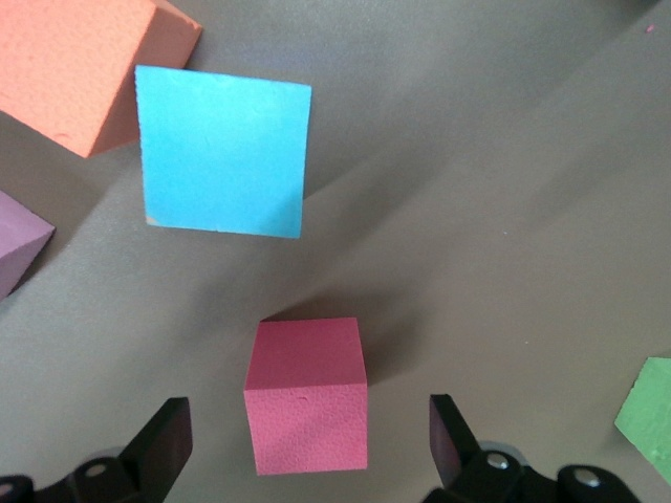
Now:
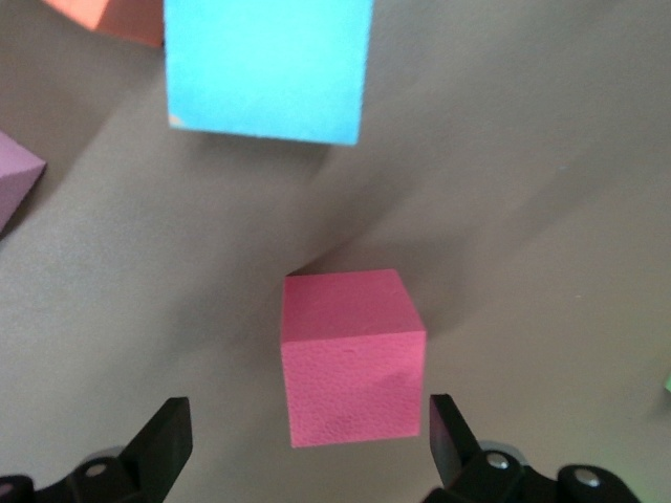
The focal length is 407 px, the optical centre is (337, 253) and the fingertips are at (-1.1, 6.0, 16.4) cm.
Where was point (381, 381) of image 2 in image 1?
[331, 423]
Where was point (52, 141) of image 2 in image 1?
[60, 210]
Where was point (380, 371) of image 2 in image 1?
[329, 415]
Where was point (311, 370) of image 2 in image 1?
[270, 413]
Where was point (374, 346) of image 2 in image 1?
[323, 395]
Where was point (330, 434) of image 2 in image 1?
[290, 465]
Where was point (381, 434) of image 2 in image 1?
[333, 466]
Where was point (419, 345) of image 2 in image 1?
[362, 394]
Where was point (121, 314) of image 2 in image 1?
[118, 350]
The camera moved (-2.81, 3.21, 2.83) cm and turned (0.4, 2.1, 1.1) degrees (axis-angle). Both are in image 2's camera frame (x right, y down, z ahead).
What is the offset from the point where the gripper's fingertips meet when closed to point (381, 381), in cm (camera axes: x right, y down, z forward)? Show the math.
Same point in image 1: (331, 423)
Lens distortion: small
Corrected for the turn = (331, 423) rotated by (-0.4, -2.1, -1.1) degrees = (319, 427)
Shift in x = 319 − 381 = -62 px
Pixels from centre = 319 − 337 = -18 px
Depth = (focal length × move right − pixels from centre × move ahead) / shift = (407 × (-2.81) − (-18) × 2.83) / (-62) = (-1143.67 − (-50.94)) / (-62) = -1092.73 / (-62) = 17.6 cm
Right of the camera = (x − centre x) × depth / focal length = (381 − 337) × 17.6 / 407 = 1.9 cm
Down from the camera = (y − centre y) × depth / focal length = (381 − 253) × 17.6 / 407 = 5.5 cm
From the fingertips = (right, down, depth) − fingertips = (1.9, 5.5, 17.6) − (-1.1, 6.0, 16.4) = (3.0, -0.5, 1.2) cm
Would the fingertips close on that exact spot? maybe
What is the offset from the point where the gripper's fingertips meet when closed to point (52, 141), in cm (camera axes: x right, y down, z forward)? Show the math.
Same point in image 1: (60, 210)
Lens distortion: small
Corrected for the turn = (60, 210) rotated by (-0.4, -2.1, -1.1) degrees = (37, 217)
Shift in y = 217 − 141 = 76 px
Pixels from centre = 217 − 253 = -36 px
Depth = (focal length × move down − pixels from centre × move ahead) / shift = (407 × 3.21 − (-36) × 2.83) / 76 = (1306.47 − (-101.88)) / 76 = 1408.35 / 76 = 18.5 cm
Right of the camera ≈ -13.1 cm
Down from the camera ≈ -5.2 cm
From the fingertips = (right, down, depth) − fingertips = (-13.1, -5.2, 18.5) − (-1.1, 6.0, 16.4) = (-12.0, -11.2, 2.1) cm
Would the fingertips close on that exact spot? no
